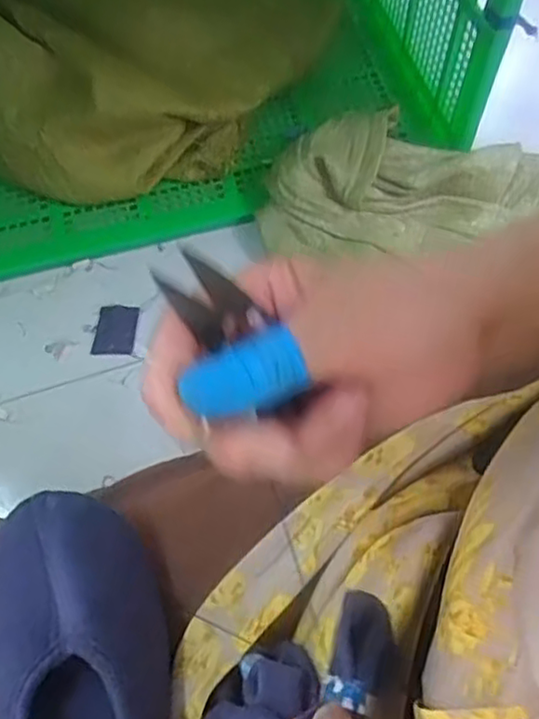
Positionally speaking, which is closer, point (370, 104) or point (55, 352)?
point (55, 352)

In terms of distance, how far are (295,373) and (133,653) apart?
0.647 feet

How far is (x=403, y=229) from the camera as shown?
101.3 cm

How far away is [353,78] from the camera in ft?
3.81

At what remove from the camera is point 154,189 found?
105.6 cm

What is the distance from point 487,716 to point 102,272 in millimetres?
906

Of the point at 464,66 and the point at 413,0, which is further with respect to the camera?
the point at 413,0

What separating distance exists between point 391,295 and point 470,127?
0.91 metres

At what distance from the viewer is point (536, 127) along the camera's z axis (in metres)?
1.13

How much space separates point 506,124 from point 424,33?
0.684 ft

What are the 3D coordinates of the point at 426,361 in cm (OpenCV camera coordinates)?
(5.5, 0.1, 23.4)

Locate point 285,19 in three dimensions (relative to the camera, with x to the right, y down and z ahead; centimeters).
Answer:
(2.8, -59.2, 112.2)

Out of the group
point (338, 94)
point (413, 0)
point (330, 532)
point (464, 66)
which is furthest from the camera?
point (338, 94)

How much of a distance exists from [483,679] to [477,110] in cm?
94.0

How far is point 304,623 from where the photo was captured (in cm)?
34.8

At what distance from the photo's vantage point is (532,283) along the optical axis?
0.26 metres

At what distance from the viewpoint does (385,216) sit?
1.01 metres

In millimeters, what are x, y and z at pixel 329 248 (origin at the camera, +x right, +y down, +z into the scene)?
(90, -169, 1003)

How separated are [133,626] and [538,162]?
0.95 meters

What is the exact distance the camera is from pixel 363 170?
99.2cm

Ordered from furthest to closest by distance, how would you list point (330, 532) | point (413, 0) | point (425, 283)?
point (413, 0) > point (330, 532) > point (425, 283)

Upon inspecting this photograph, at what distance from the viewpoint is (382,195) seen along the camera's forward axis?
1.01 meters

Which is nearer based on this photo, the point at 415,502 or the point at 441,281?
the point at 441,281
